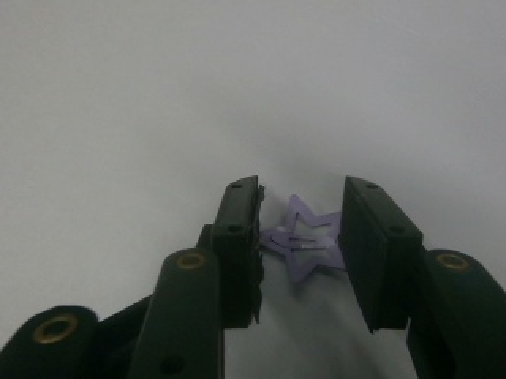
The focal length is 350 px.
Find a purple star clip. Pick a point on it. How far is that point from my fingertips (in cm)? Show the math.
Where the fingertips would meet: pixel (293, 209), depth ≈ 11.2 cm
Purple star clip: pixel (301, 237), depth ≈ 10.5 cm
Ahead = object depth − fingertip depth = 10.5 − 11.2 = -0.7 cm
Right of the fingertips ≈ 0.2 cm
Down from the fingertips ≈ 0.8 cm
Total distance = √(ahead² + right² + down²) = √((-0.7)² + 0.2² + 0.8²) = 1.1 cm
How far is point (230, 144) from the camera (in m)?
0.128
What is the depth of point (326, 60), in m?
0.147
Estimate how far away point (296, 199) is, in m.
0.117
